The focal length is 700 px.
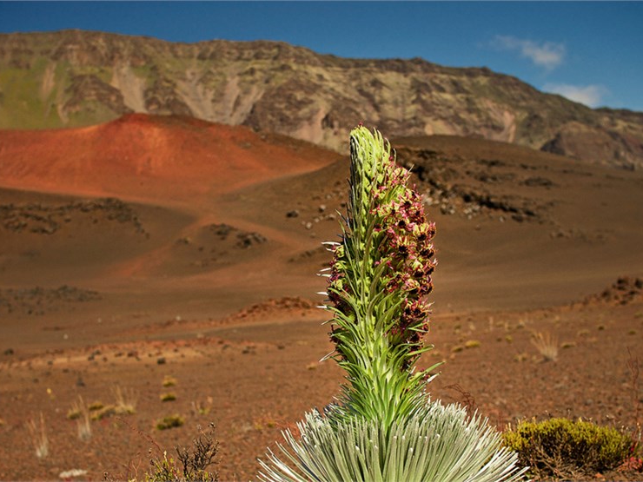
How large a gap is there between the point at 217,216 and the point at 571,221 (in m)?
26.4

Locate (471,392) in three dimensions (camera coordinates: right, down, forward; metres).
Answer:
(2.03, 2.06, 9.48)

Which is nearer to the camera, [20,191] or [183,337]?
[183,337]

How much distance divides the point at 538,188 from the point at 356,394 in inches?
2180

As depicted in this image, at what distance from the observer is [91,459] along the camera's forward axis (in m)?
8.44

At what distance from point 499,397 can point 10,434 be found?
794cm

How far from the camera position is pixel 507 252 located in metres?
43.0

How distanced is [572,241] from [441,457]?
43.8m

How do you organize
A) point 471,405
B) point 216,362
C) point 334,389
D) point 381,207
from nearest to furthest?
point 381,207, point 471,405, point 334,389, point 216,362

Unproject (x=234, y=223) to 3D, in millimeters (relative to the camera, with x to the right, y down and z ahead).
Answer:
(-6581, -1310, 52744)

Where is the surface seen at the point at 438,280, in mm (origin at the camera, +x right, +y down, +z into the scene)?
(6155, 2105, 36821)

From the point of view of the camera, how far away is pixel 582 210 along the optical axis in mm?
50430

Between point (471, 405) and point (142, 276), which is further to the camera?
point (142, 276)

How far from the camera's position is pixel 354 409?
100 inches

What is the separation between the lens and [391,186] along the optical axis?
247 cm

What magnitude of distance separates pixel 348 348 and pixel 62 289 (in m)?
38.9

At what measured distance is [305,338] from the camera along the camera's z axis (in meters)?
23.0

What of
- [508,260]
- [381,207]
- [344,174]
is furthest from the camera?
[344,174]

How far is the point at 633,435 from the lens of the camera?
541cm

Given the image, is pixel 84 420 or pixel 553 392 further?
pixel 84 420

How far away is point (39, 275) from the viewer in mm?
44942

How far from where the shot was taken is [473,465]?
2465mm

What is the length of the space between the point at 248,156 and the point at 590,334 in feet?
207
